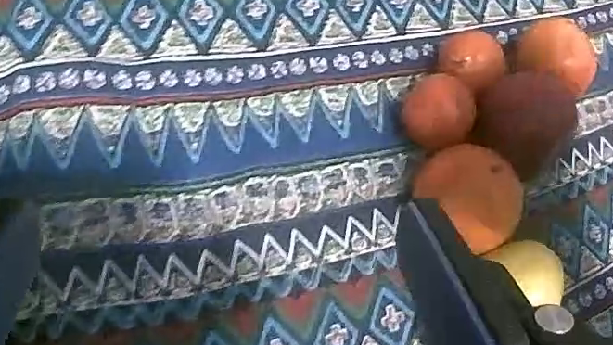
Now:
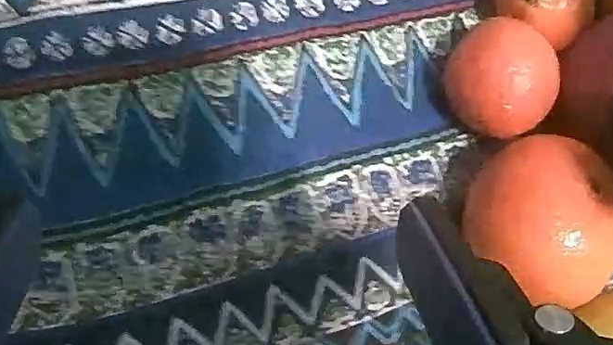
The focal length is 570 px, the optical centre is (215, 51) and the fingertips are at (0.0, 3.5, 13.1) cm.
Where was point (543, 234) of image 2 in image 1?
[465, 208]
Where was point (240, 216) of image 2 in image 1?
[276, 185]
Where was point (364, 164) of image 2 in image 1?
[351, 162]
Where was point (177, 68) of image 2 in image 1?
[239, 97]
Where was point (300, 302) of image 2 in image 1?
[310, 241]
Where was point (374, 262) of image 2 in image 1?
[356, 221]
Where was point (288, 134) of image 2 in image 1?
[304, 140]
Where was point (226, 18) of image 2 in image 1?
[268, 70]
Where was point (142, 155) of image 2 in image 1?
[217, 146]
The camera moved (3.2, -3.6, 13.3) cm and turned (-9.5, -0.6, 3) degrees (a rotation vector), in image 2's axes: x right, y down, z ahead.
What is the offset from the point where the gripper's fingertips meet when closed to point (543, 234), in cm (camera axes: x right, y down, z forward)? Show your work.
Match in image 1: (465, 208)
Lens distortion: too large to triangulate
Estimated depth ~ 15.5 cm
Right of the camera ~ 10.6 cm
Down from the camera ~ 5.9 cm
From the fingertips = (right, down, depth) - fingertips = (10.6, 5.9, 15.5) - (0.0, 3.5, 13.1) = (10.6, 2.4, 2.4) cm
Is that point where the fingertips would close? no
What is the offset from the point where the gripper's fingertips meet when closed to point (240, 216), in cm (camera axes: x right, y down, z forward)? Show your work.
Match in image 1: (276, 185)
Lens distortion: small
With the camera's turn undone = (276, 185) rotated by (9.5, 0.6, -3) degrees = (285, 85)
Parallax in y = 85 - 216 = -131 px
Pixels from centre = 85 - 51 = 34 px
Depth = (focal length * move down - pixels from centre * move ahead) / parallax = (570 * (-3.6) - 34 * 13.3) / (-131) = (-2052 - 452.2) / (-131) = -2504.2 / (-131) = 19.1 cm
Right of the camera ~ 0.9 cm
Down from the camera ~ 5.7 cm
From the fingertips = (right, down, depth) - fingertips = (0.9, 5.7, 19.1) - (0.0, 3.5, 13.1) = (0.9, 2.2, 6.0) cm
Is that point where the fingertips would close? no
